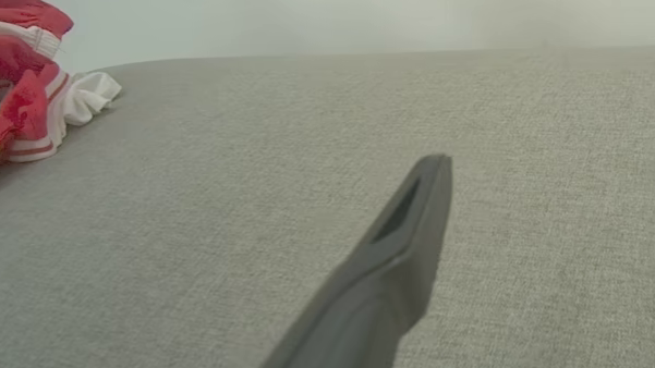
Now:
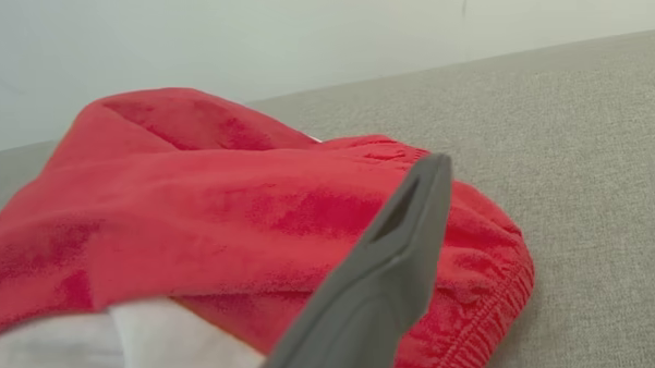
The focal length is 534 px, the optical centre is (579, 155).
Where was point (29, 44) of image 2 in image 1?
out of view
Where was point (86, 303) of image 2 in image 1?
out of view
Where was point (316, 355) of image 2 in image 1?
on the gripper
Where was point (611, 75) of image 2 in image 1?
out of view
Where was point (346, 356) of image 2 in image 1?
on the gripper
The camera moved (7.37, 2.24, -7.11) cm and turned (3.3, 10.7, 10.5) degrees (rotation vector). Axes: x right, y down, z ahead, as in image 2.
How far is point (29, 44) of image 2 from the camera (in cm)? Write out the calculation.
In image 1: out of view, so can't triangulate
Depth by eye ≈ 56.9 cm
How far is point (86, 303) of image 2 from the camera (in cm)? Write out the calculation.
In image 1: out of view, so can't triangulate
Depth by eye ≈ 13.5 cm
